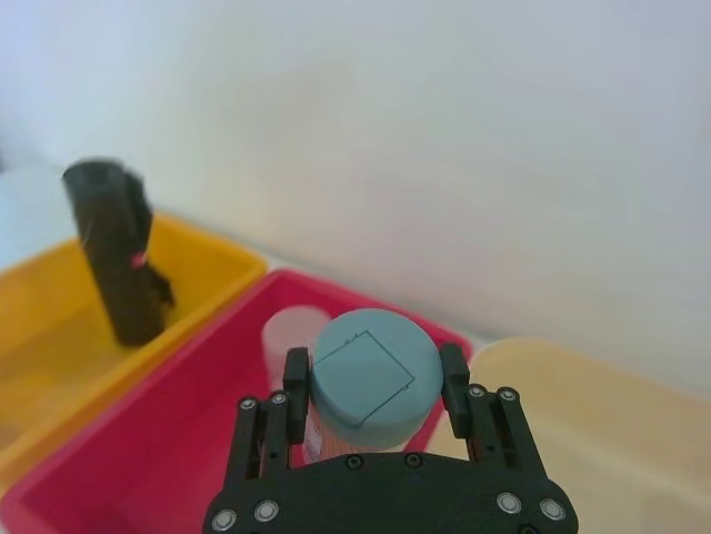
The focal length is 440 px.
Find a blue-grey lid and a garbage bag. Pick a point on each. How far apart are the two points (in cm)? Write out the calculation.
Blue-grey lid: at (366, 379), depth ≈ 15.7 cm
Garbage bag: at (117, 261), depth ≈ 33.5 cm
Offset in the image plane ≈ 19.4 cm
Depth offset = 33.5 − 15.7 = 17.8 cm
Total distance = √(offset in the image plane² + depth offset²) = √(19.4² + 17.8²) = 26.3 cm
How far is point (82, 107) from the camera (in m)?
0.56
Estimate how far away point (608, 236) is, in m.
0.33
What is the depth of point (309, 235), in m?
0.48
